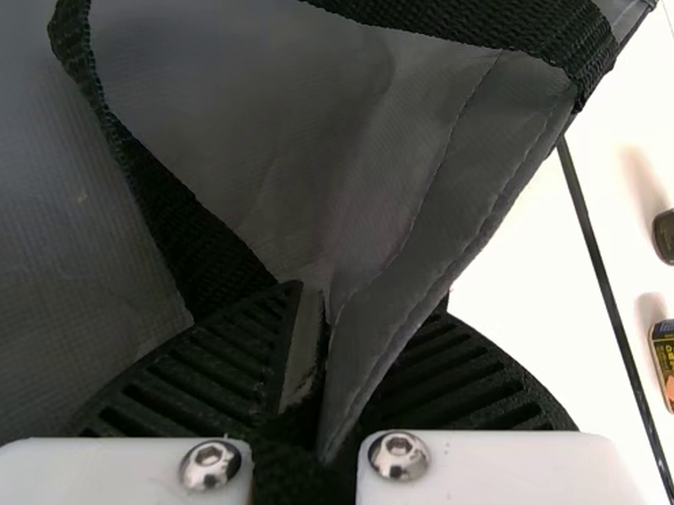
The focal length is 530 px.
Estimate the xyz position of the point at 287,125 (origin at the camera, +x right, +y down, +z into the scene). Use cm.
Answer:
(-2.0, -5.4, 22.7)

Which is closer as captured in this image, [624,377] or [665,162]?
[624,377]

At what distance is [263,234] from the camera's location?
8.30 inches

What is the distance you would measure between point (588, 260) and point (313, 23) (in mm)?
371

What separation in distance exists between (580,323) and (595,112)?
0.231 metres

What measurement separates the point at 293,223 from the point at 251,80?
0.232 feet

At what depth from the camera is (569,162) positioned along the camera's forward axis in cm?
50.0

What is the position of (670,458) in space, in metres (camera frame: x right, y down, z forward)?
(0.317, 0.196, 0.481)

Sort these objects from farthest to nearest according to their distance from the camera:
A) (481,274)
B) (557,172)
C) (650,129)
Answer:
(650,129)
(557,172)
(481,274)

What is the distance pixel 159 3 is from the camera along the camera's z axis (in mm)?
215

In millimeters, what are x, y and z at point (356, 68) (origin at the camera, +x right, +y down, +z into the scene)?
(8, -76, 218)

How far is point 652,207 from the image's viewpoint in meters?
0.555

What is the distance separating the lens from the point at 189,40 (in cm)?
23.0

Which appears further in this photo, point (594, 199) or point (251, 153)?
point (594, 199)

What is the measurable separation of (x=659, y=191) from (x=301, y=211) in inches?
20.35

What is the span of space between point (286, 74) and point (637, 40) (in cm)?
57.2

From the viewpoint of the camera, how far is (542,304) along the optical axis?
0.439 m

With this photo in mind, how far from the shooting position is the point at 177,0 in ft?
0.711

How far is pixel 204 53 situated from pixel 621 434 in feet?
1.487

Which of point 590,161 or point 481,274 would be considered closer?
point 481,274

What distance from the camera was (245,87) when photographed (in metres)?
0.235

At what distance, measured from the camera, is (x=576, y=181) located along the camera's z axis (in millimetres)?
498

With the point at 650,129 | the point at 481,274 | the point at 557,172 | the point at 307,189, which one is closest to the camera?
the point at 307,189
